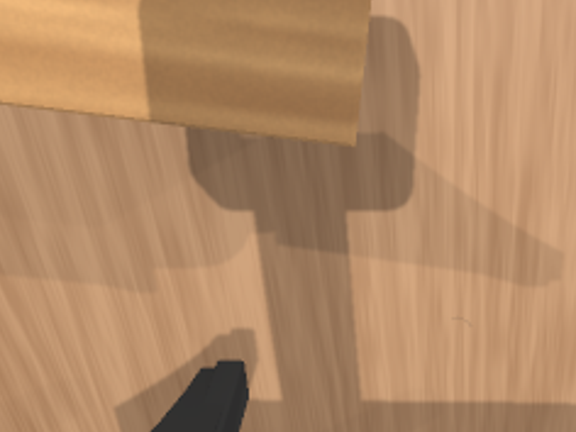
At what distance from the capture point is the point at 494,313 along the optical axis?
14.6 centimetres

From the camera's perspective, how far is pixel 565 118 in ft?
0.410

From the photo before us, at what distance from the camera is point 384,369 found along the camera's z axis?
157 mm

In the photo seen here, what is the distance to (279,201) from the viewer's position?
0.140 m

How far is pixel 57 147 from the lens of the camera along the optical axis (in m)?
0.141

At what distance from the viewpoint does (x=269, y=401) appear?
0.542ft
